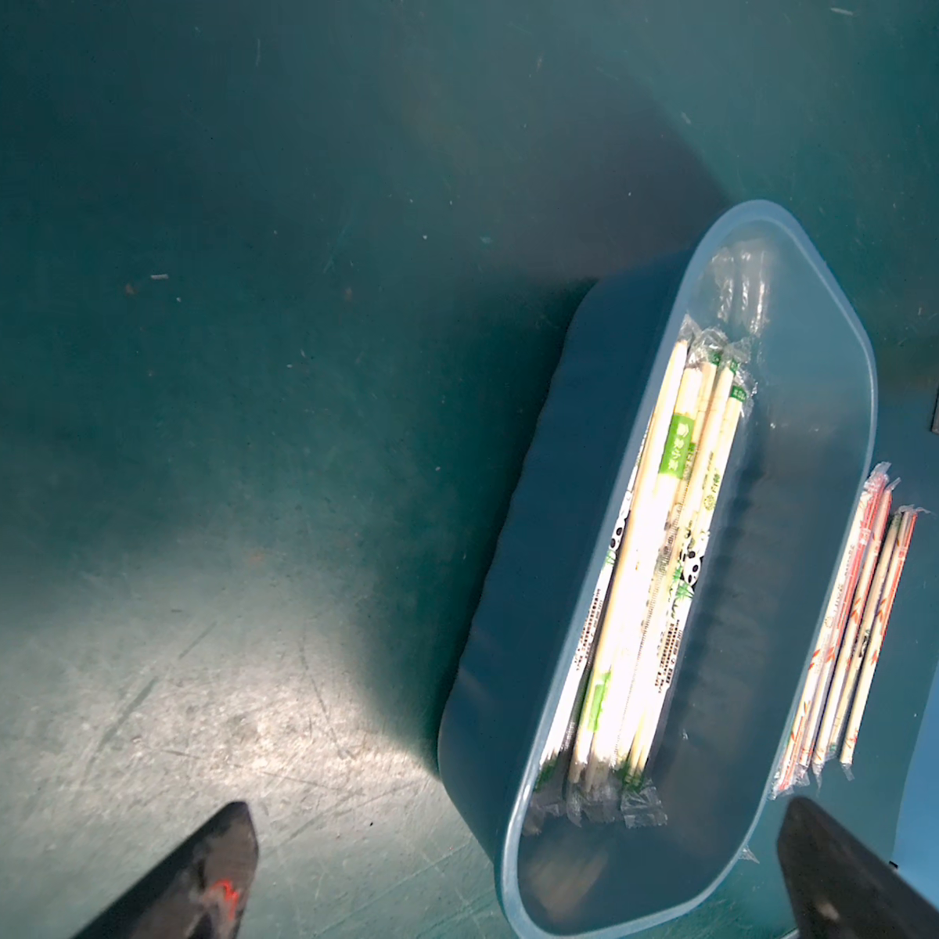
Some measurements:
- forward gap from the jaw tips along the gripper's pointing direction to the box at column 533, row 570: 0.082 m
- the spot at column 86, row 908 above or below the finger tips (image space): below
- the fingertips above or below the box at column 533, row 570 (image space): below
